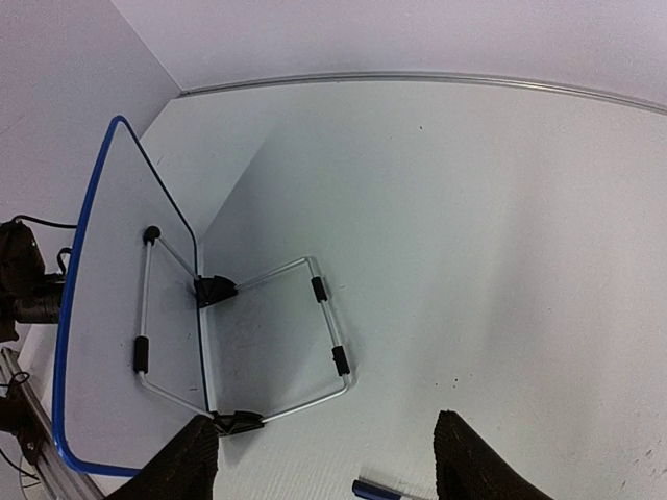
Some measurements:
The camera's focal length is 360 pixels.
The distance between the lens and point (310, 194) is 44.1 centimeters.
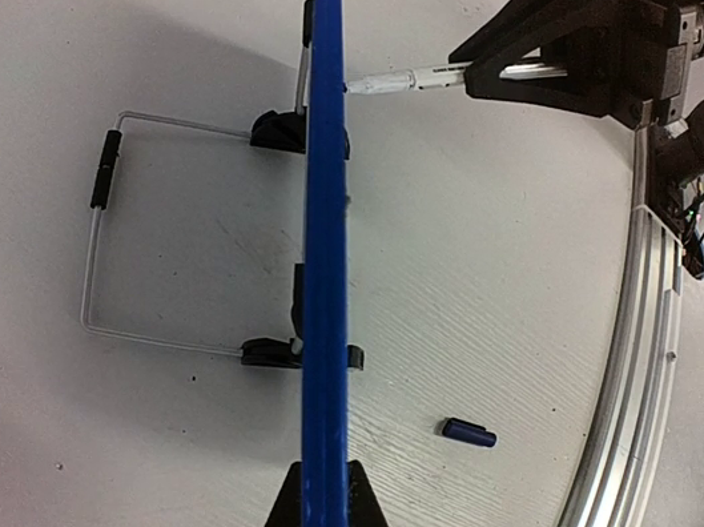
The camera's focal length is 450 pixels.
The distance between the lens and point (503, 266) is 36.3 centimeters.
